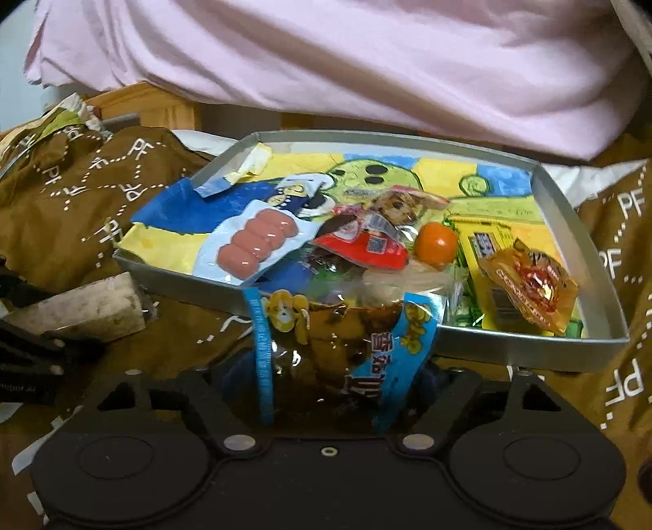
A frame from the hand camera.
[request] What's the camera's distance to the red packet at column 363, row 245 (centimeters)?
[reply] 18.4 cm
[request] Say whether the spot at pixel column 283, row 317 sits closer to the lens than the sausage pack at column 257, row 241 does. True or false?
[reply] true
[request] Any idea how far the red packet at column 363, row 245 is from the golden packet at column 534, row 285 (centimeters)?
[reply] 10.7 cm
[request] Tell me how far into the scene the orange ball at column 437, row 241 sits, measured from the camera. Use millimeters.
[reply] 182 mm
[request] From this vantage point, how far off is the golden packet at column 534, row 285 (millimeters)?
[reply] 147 mm
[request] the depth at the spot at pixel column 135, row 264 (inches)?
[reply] 7.0 in
